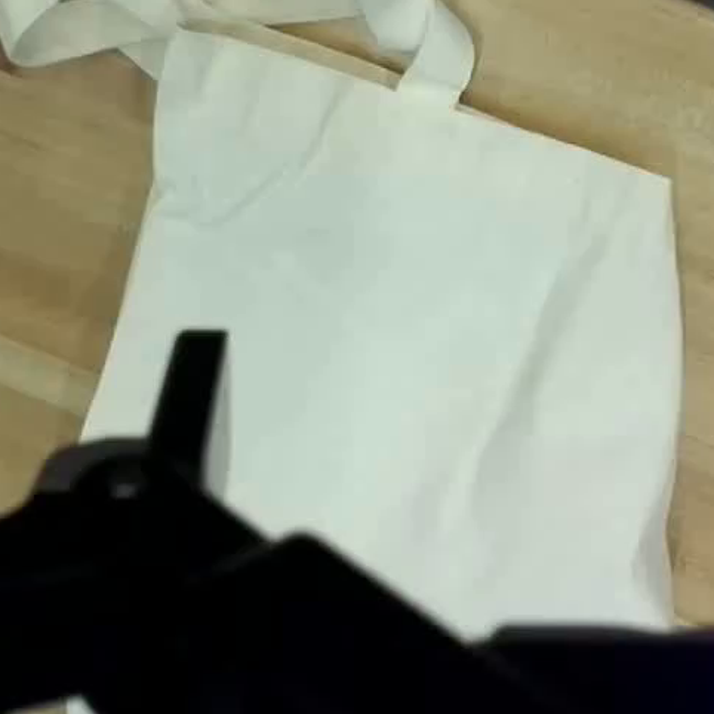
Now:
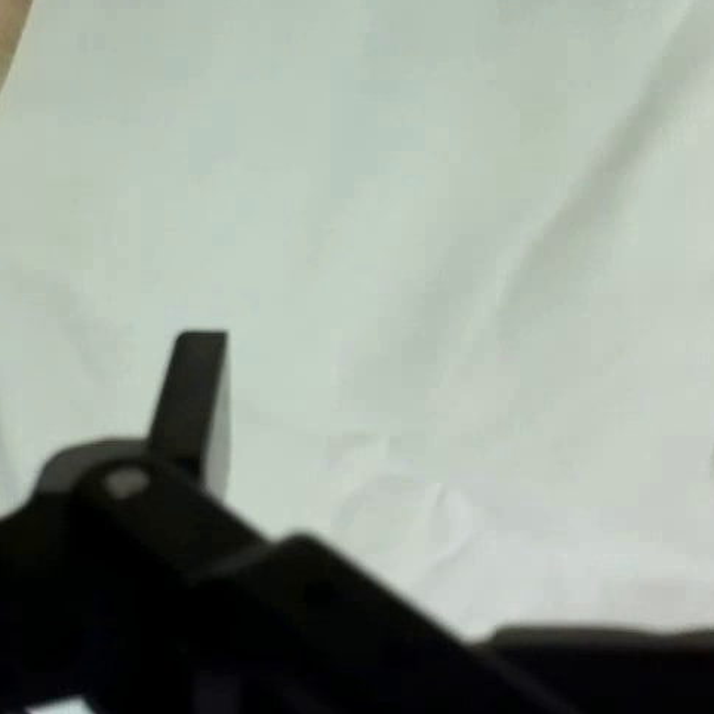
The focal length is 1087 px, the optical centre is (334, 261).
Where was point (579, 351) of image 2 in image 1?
[529, 516]
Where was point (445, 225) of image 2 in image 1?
[422, 445]
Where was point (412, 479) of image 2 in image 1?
hidden
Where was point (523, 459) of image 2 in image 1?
[506, 600]
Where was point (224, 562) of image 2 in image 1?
on the gripper
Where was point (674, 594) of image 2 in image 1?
hidden
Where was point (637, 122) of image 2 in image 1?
[535, 358]
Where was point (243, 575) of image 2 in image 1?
on the gripper
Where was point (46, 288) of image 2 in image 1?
hidden
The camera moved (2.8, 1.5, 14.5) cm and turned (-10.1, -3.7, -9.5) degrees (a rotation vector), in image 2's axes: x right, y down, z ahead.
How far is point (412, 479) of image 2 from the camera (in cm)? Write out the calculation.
Match in image 1: hidden, so can't triangulate
Depth ≈ 33.1 cm
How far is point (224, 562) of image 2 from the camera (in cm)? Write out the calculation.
Match in image 1: it moves with the camera, so can't triangulate
Depth ≈ 9.5 cm
